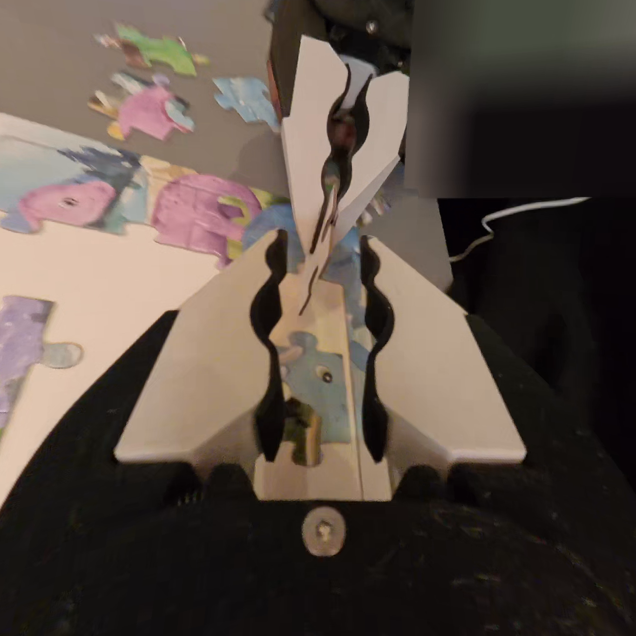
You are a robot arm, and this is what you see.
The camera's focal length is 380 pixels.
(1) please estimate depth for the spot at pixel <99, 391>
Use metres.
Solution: 0.078 metres
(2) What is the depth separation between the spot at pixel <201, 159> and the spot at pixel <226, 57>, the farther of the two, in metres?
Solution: 0.057 metres
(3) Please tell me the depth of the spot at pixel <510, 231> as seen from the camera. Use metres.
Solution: 0.242 metres
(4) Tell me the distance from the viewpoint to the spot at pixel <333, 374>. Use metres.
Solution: 0.204 metres
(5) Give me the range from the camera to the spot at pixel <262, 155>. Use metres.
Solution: 0.256 metres
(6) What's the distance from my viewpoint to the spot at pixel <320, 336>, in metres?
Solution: 0.210 metres
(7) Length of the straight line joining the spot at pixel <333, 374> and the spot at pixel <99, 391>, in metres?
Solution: 0.137 metres
